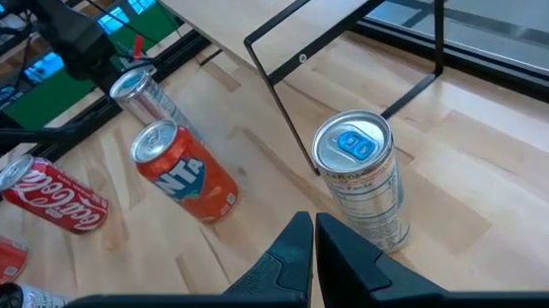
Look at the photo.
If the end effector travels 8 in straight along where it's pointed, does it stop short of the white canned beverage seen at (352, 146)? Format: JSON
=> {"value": false}
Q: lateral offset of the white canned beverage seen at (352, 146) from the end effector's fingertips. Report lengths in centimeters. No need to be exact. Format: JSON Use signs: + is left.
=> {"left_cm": -3}
